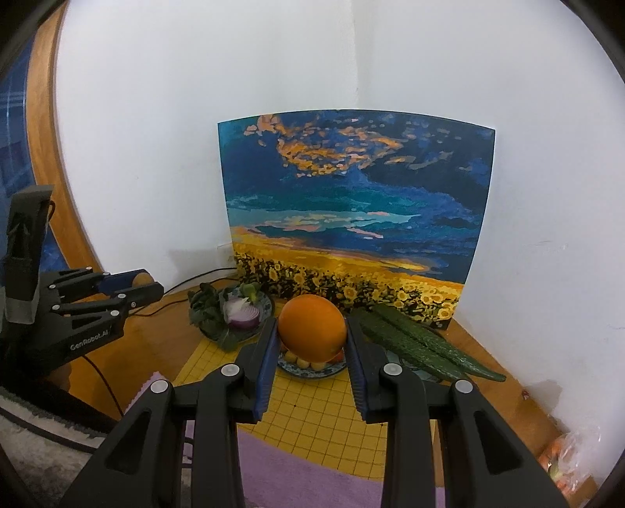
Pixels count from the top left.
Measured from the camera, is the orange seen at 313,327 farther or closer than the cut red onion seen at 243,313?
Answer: closer
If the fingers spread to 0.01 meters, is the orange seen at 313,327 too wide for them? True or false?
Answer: true
